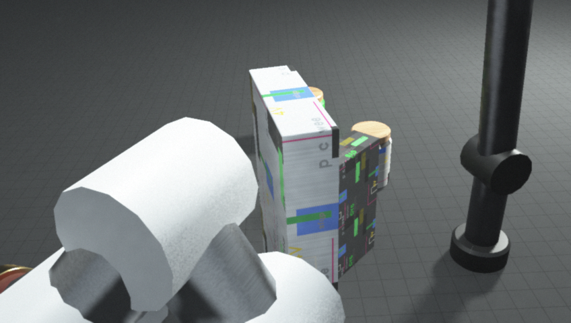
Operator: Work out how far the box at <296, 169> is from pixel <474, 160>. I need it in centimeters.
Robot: ~28.1 cm
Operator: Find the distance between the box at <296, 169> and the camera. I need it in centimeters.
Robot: ~45.5 cm
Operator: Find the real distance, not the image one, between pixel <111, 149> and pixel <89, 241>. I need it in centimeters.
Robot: ~75.2 cm
